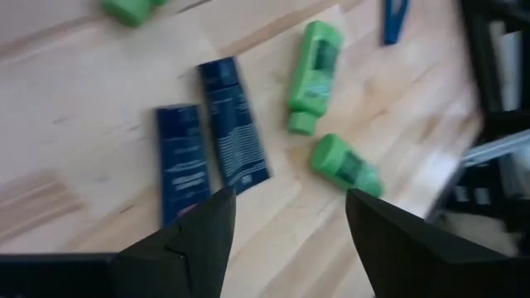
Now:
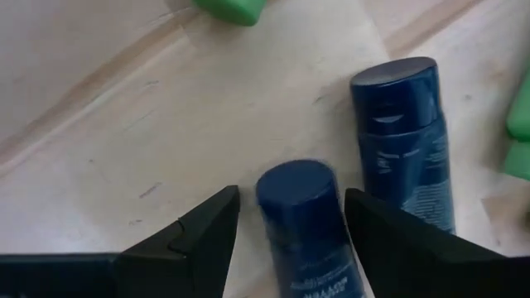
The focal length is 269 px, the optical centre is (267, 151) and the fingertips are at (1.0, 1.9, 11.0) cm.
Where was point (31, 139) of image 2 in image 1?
out of view
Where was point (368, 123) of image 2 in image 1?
[206, 85]
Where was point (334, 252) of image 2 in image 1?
[198, 146]
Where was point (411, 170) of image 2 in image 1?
[229, 113]
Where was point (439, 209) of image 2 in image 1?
[252, 144]
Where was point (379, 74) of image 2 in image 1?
[211, 63]
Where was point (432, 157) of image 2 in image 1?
[240, 107]
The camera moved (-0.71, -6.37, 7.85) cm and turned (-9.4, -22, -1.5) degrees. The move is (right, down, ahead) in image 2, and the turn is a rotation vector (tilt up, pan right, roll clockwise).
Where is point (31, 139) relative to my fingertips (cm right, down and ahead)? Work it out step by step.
In image 1: out of view, so can't triangulate
Depth ≈ 9.0 cm
Right of the camera = (x - centre x) · depth / focal length = (31 - 267) · 9.0 / 269 = -7.9 cm
Down from the camera = (y - centre y) · depth / focal length = (139 - 151) · 9.0 / 269 = -0.4 cm
From the fingertips = (right, down, depth) - fingertips = (-7.9, -0.4, 9.0) - (1.0, 1.9, 11.0) = (-8.9, -2.3, -2.0) cm
Between the fingers? no
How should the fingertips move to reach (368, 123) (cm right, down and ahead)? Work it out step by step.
In image 1: (206, 85)
Lens distortion: small
With the camera's turn undone = (206, 85) rotated by (9.4, 22, 1.5) degrees = (313, 36)
Parallax in y = 36 - 123 = -87 px
Pixels from centre = 36 - 151 = -115 px
Depth = (focal length · move down - pixels from centre · move ahead) / parallax = (269 · (-6.37) - (-115) · 7.85) / (-87) = (-1713.53 - (-902.75)) / (-87) = -810.78 / (-87) = 9.3 cm
Right of the camera = (x - centre x) · depth / focal length = (368 - 267) · 9.3 / 269 = 3.5 cm
Down from the camera = (y - centre y) · depth / focal length = (123 - 151) · 9.3 / 269 = -1.0 cm
From the fingertips = (right, down, depth) - fingertips = (3.5, -1.0, 9.3) - (1.0, 1.9, 11.0) = (2.5, -2.9, -1.7) cm
Between the fingers? no
